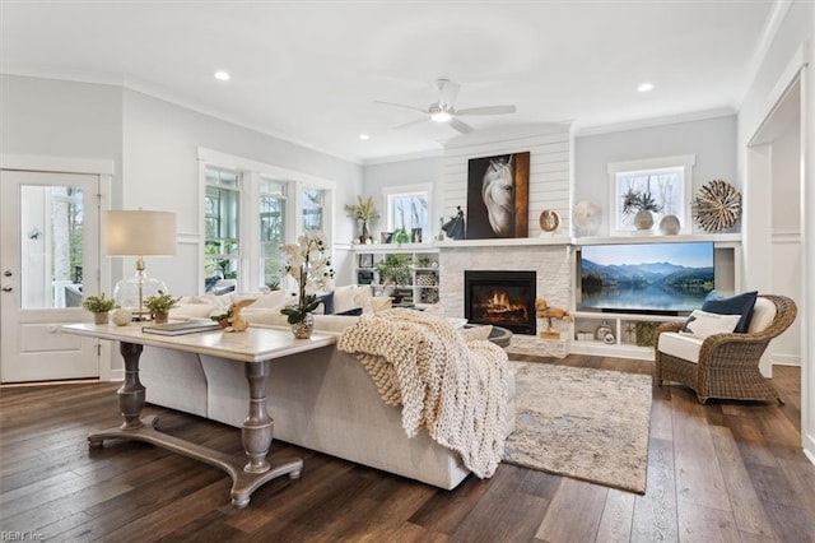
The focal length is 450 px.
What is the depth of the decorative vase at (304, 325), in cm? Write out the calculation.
Endpoints: (307, 314), (307, 339)
True span ≈ 12.8 cm
Apparent span = 339 - 314 = 25 px
Distance = focal length × true span / apparent span = 450 × 12.8 / 25 = 230.4 cm
